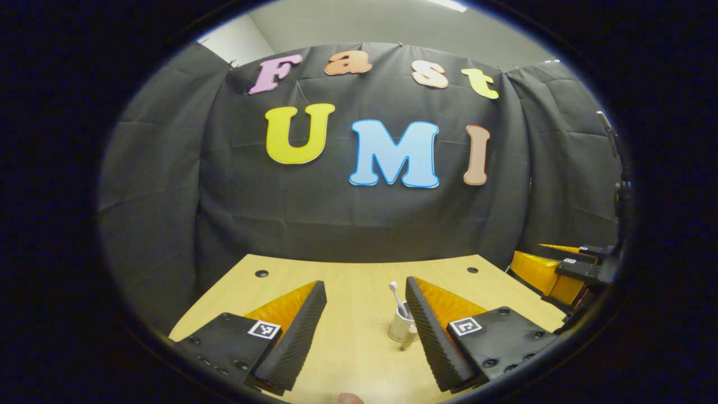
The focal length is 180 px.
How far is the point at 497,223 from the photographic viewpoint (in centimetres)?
71.8

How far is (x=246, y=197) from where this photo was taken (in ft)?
2.223

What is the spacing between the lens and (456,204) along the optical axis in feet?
2.416

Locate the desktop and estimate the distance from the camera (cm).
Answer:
(348, 280), 63.7 cm

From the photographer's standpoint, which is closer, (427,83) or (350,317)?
(350,317)

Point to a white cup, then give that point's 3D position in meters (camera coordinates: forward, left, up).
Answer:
(401,327), at (0.306, -0.094, -0.307)

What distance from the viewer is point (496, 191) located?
67.4cm

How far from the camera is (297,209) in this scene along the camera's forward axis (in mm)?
702

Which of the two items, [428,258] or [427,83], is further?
[428,258]

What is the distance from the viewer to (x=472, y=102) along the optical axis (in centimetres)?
58.6

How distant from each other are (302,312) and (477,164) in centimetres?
85.7

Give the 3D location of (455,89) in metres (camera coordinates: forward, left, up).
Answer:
(0.587, -0.456, 0.629)

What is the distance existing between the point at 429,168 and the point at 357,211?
366mm

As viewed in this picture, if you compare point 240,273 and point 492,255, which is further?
point 492,255

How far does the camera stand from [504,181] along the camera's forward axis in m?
0.647

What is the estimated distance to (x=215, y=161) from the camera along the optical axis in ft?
2.043

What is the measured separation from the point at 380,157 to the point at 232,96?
2.720ft

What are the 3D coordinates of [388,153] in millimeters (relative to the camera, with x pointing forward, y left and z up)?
(663, -113, 232)

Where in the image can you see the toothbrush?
[393, 288]

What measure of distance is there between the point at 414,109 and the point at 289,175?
0.609 metres
